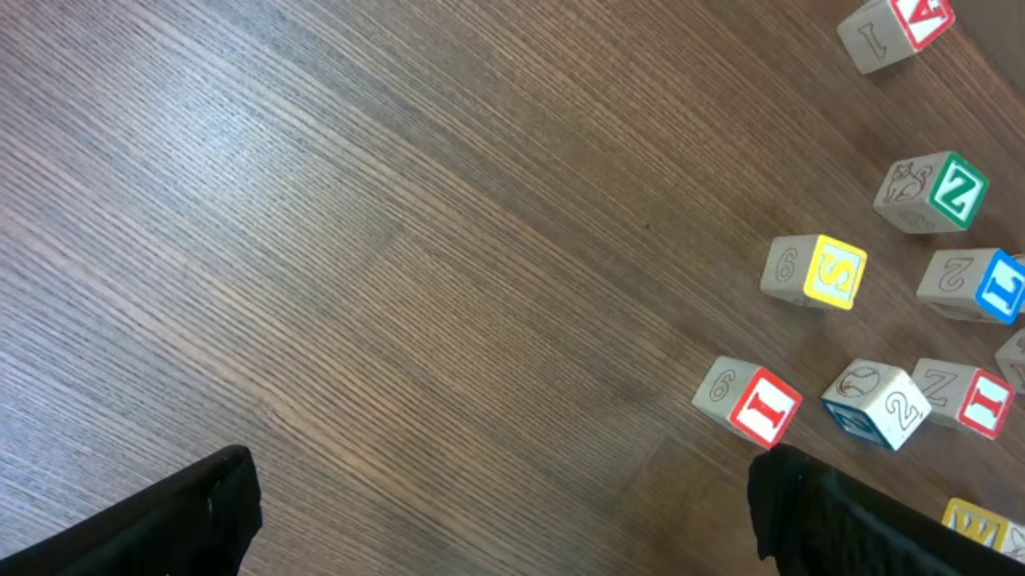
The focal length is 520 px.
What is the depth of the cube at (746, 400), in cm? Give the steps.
Physical size ≈ 3.1 cm
Edges: (730, 428), (765, 370)
Apparent size = √((765 - 730)² + (428 - 370)²) = 68 px
Depth = focal length · physical size / apparent size = 520 · 3.1 / 68 = 23.7 cm
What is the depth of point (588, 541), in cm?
25.2
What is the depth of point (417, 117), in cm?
22.9
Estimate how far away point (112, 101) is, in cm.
20.2
